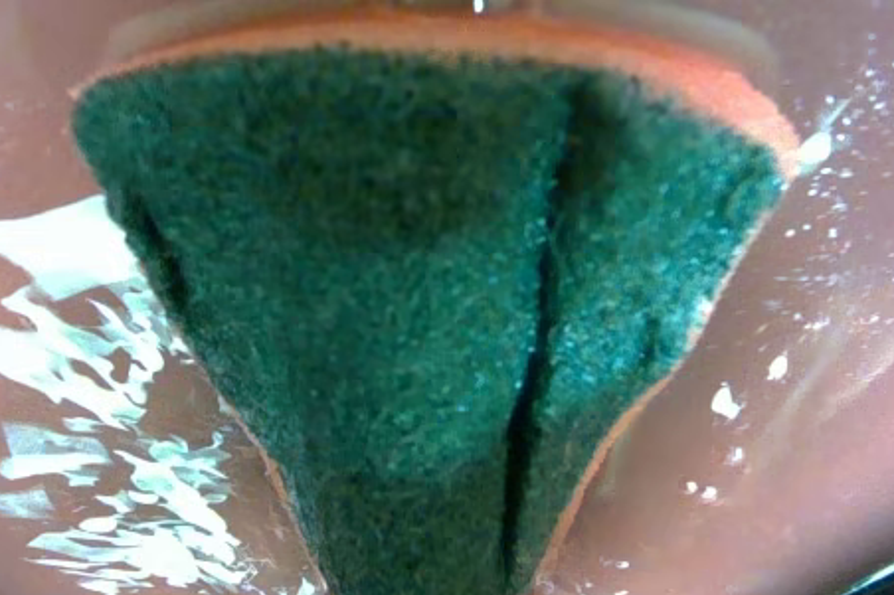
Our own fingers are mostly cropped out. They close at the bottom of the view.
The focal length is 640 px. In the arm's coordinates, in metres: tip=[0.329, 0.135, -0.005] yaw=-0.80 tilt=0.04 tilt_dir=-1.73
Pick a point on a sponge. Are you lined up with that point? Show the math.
Sponge: at (436, 210)
Spot straight below the gripper: (421, 585)
Gap right in the picture ~ 0.001 m
Gap up in the picture ~ 0.061 m
Picture right, in the arm's axes = (cos(yaw), sin(yaw)) = (cos(-0.80), sin(-0.80)) = (0.697, -0.717)
Picture up, in the arm's axes = (-sin(yaw), cos(yaw)) = (0.717, 0.697)
Move = gap right * picture right + gap up * picture up = 0.001 * (0.697, -0.717) + 0.061 * (0.717, 0.697) = (0.044, 0.042) m
Target = tip + move = (0.329, 0.135) + (0.044, 0.042) = (0.373, 0.177) m
Length of the move = sqrt(0.044**2 + 0.042**2) = 0.061 m
Lined up (within 0.02 m)? 0.061 >= 0.02, so no
